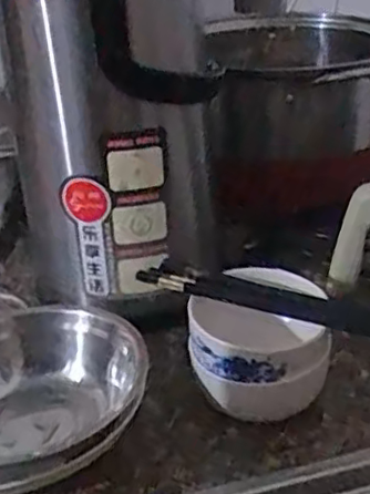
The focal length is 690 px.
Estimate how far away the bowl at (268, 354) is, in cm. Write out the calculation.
Edges: (259, 266), (259, 423)
Physical size ≈ 11.6 cm
Size in pixels = 423 - 266 = 157 px
Distance = focal length · physical size / size in pixels = 690 · 11.6 / 157 = 51.0 cm
